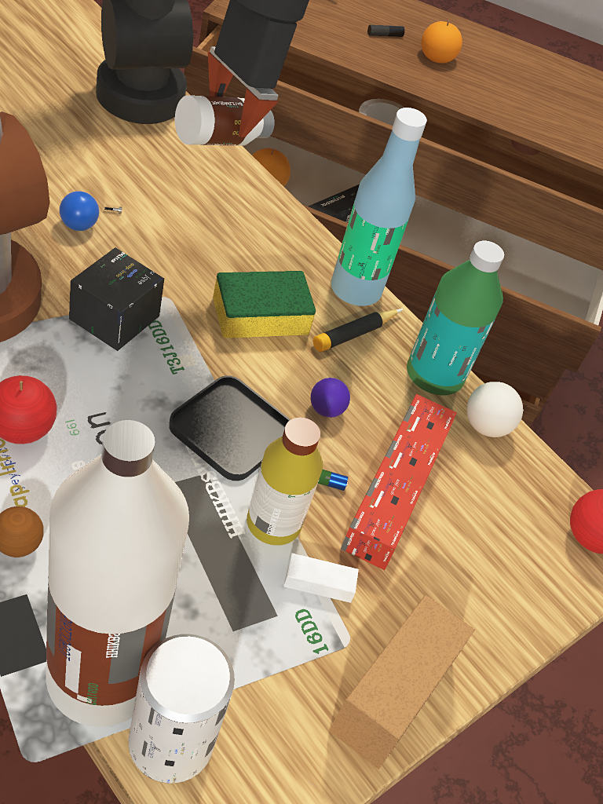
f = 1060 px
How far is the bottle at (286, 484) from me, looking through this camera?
889 mm

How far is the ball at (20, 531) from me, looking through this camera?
874 mm

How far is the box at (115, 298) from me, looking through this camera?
1038 mm

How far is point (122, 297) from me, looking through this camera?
1041 mm

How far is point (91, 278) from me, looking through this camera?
1050 mm

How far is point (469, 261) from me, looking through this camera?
1025 mm

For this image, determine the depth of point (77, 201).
1141 mm

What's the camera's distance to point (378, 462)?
1046 mm

